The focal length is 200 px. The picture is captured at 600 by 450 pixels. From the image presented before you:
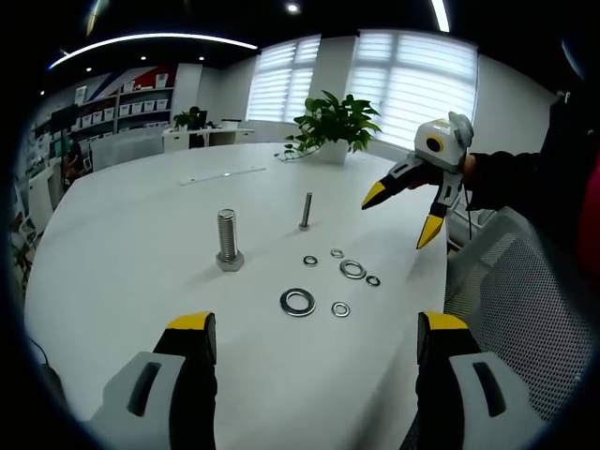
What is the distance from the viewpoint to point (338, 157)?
0.90 metres

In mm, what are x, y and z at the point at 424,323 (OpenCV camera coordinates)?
(61, 51, 86)

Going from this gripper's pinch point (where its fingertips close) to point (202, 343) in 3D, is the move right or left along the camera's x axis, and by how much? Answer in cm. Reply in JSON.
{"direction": "left", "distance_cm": 5.4}

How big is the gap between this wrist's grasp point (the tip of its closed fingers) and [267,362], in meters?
0.06

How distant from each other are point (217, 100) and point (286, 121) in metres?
2.71

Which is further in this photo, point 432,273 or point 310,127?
point 310,127

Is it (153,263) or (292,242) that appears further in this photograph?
(292,242)

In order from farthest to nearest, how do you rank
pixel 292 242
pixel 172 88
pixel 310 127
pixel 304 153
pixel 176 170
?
pixel 172 88, pixel 304 153, pixel 310 127, pixel 176 170, pixel 292 242

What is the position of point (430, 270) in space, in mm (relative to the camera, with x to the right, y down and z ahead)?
(193, 68, 274)

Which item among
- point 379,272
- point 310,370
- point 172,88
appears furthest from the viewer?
point 172,88

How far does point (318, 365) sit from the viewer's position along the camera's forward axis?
0.13 m

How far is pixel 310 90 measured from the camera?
2499 mm

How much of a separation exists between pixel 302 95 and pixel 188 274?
341.4 centimetres

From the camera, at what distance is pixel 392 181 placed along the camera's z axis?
26.5 centimetres

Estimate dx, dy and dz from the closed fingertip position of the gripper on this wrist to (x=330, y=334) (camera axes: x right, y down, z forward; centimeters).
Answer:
(1.4, 3.7, 4.6)

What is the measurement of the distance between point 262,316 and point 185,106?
17.091 feet

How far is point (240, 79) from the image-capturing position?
3.39m

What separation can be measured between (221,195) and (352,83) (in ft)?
8.76

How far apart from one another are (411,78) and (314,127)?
1.98 m

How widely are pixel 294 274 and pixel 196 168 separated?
1.800ft

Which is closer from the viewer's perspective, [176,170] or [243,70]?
[176,170]

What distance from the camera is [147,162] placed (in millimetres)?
597

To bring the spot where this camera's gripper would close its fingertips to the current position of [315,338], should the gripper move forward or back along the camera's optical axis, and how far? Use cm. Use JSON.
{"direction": "forward", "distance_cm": 4.0}

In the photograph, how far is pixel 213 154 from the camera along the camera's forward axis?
0.78 metres

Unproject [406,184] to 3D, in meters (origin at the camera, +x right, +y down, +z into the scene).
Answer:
(0.143, -0.067, 0.269)

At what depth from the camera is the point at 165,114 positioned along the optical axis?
3.00 metres

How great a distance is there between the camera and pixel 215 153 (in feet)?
2.64
